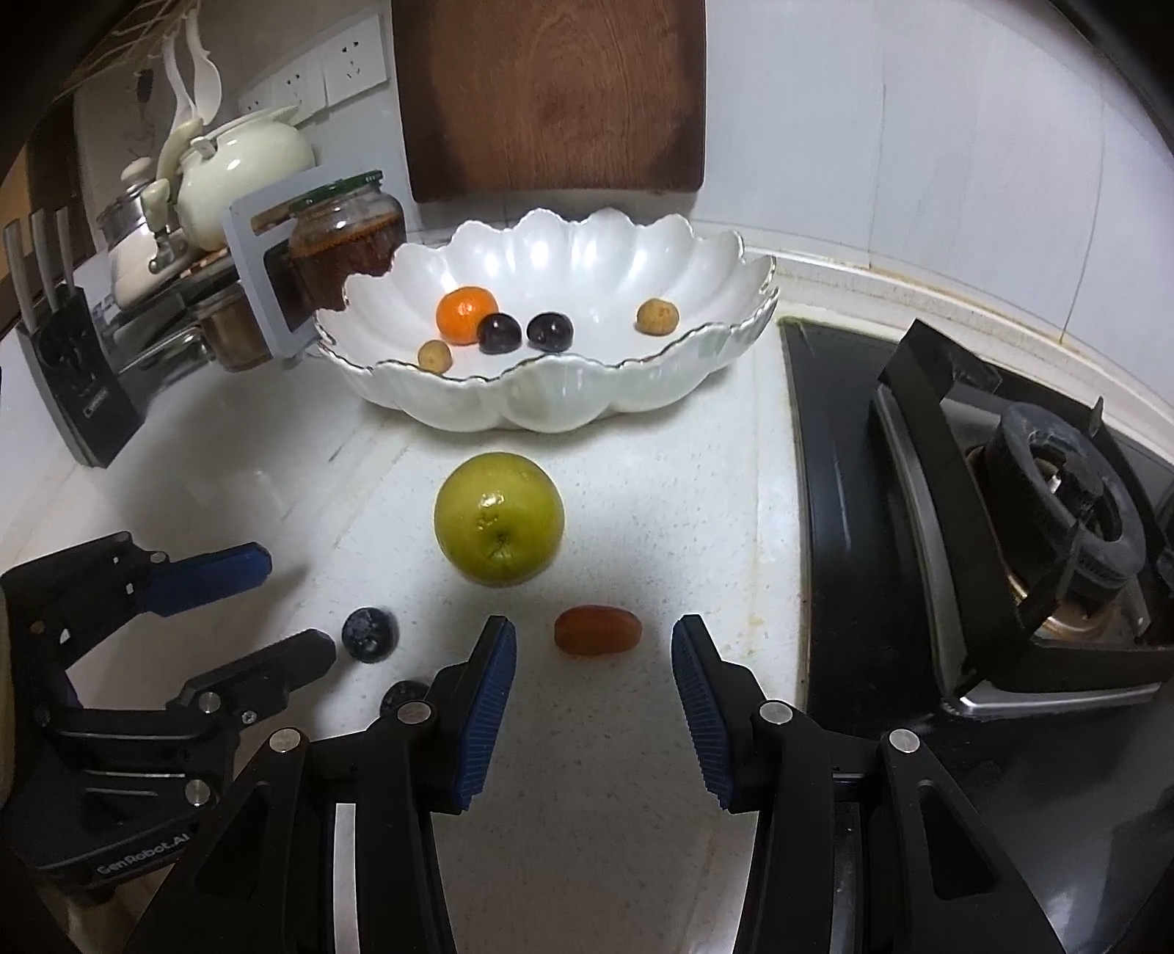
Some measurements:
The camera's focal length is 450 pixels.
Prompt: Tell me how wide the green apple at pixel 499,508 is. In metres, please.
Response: approx. 0.046 metres

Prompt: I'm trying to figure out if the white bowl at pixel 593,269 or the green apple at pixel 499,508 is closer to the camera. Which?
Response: the green apple

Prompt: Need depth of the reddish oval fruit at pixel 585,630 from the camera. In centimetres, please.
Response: approx. 14.8 centimetres

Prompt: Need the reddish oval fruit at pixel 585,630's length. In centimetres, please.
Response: approx. 3.0 centimetres

